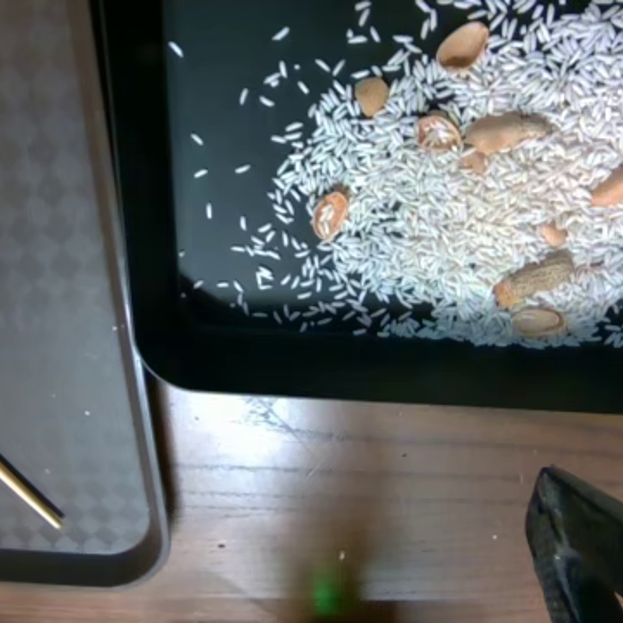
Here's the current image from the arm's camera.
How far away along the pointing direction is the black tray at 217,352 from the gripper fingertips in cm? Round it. Along the gripper's pointing direction, the black tray at 217,352 lies ahead of the fingertips by 15 cm.
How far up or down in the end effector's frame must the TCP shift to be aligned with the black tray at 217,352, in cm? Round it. The up/down move of the end effector in its own frame that lines it up with the black tray at 217,352 is 5 cm down.
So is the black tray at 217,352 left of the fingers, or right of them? In this image, the black tray at 217,352 sits on the gripper's left.
